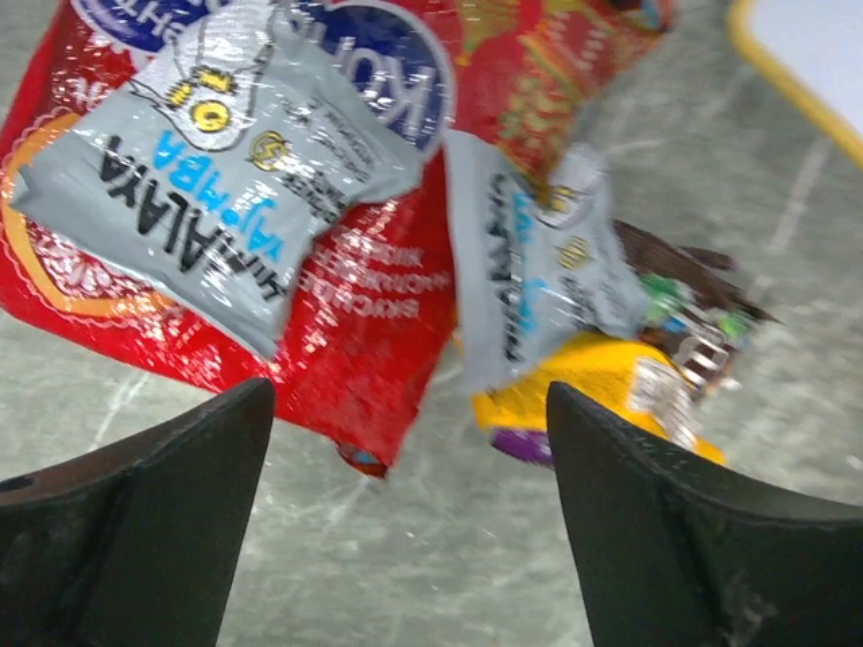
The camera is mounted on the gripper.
What is the projected distance from the fingertips to the red chip bag located at (366, 339) along the approach direction? Answer: 40 mm more.
Robot self-check: advance 70 mm in gripper direction; still short of the yellow packet located at (593, 384)? Answer yes or no. Answer: No.
Is the red chip bag located at (366, 339) right of the gripper or left of it? Answer: Left, no doubt.
